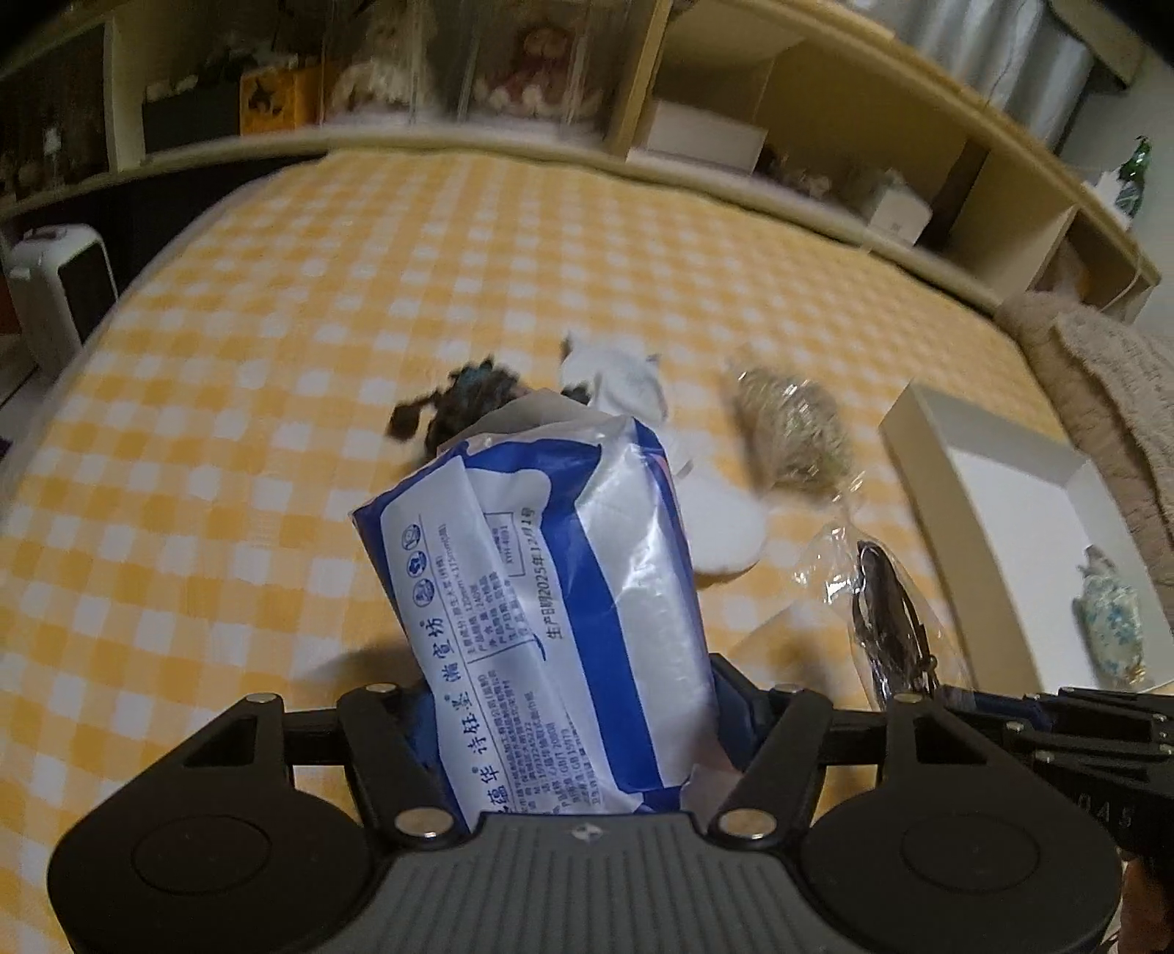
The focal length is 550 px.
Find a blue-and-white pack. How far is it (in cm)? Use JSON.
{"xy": [532, 561], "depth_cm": 10.9}
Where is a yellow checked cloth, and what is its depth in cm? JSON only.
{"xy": [185, 564], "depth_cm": 19.8}
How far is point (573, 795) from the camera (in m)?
0.104
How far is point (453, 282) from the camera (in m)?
0.352
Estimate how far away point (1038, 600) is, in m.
0.323
